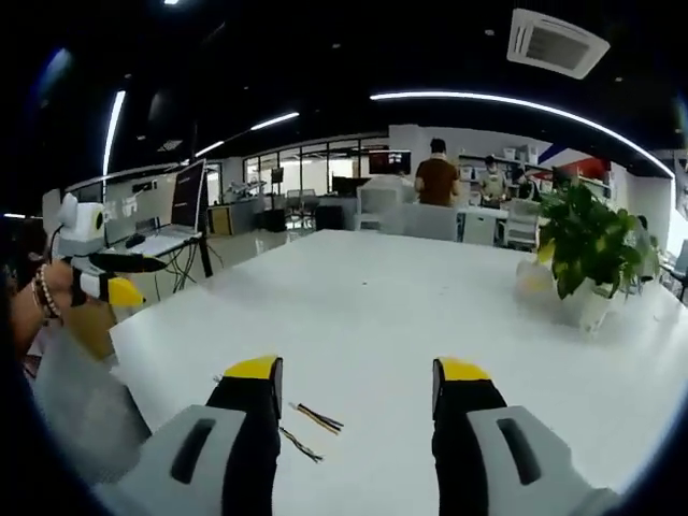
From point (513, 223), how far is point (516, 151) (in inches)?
130.18

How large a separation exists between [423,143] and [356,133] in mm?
1656

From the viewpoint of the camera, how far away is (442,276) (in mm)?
657

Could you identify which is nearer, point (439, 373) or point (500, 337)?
point (439, 373)

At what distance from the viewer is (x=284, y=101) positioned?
3553 millimetres

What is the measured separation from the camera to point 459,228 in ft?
8.46

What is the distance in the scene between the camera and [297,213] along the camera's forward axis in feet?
17.09

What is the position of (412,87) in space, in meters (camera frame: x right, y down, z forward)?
(1.062, -3.100, 3.065)

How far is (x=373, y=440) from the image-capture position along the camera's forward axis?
20.9cm

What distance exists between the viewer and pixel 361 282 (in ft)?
2.10

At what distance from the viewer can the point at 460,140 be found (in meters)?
4.37

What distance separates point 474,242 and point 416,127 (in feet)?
12.20

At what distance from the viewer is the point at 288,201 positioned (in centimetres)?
516.2

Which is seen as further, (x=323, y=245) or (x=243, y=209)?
(x=243, y=209)

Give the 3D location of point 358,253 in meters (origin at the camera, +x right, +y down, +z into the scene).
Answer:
(0.024, -0.035, 0.899)

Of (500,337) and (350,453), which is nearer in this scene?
(350,453)

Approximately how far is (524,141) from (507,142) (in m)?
0.46
